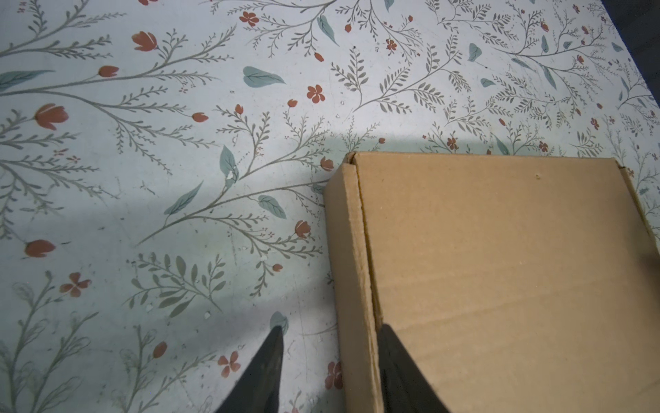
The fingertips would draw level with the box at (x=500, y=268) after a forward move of 5 cm.
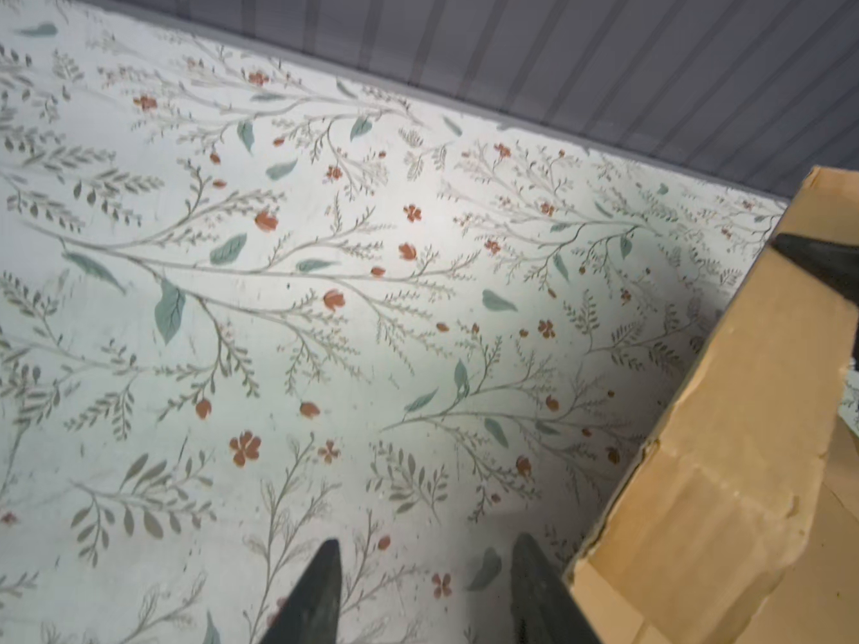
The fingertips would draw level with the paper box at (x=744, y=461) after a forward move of 4 cm.
